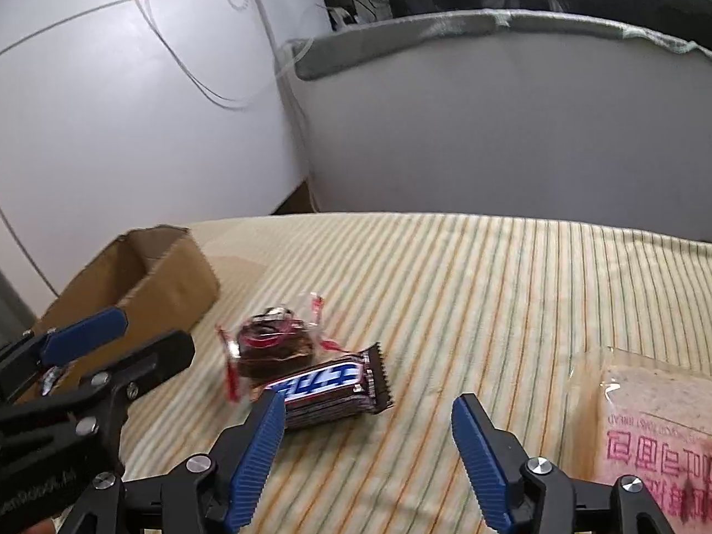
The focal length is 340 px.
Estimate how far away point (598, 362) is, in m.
0.150
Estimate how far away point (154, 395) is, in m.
0.206
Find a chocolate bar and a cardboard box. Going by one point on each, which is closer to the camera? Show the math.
Chocolate bar: at (343, 386), depth ~ 15.9 cm
Cardboard box: at (157, 274), depth ~ 20.5 cm
Depths: 15.9 < 20.5
Closer: chocolate bar
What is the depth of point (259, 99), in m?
0.564
